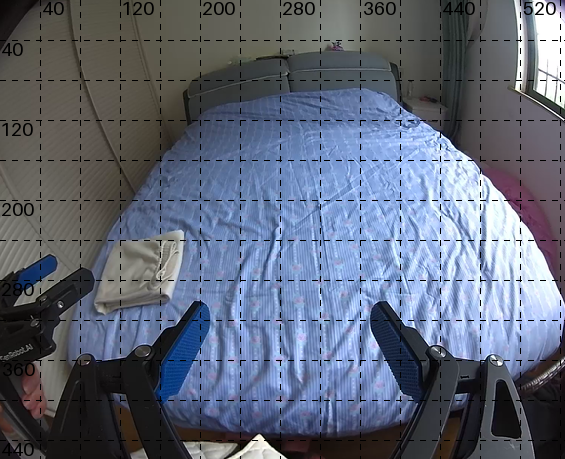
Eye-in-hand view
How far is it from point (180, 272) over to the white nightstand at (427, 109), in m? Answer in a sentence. It comes to 2.310m.
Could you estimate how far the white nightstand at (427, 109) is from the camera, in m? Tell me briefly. 1.638m from the camera.
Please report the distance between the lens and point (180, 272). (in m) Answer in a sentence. It's roughly 0.619m from the lens.
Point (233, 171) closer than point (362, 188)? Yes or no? no
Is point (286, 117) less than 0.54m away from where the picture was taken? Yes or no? no
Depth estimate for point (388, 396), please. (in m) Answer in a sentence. It's about 0.339m away.
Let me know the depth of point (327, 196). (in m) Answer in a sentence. The camera is 0.736m from point (327, 196).
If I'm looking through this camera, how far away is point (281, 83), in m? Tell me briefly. About 1.646m.
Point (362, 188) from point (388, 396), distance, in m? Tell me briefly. 0.629m or so.
